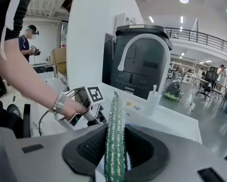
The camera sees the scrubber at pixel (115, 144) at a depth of 76 mm.
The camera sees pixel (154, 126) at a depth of 319 mm.
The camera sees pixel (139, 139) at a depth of 70 mm.
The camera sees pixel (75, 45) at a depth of 494 mm.
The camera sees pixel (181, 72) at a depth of 3959 mm.
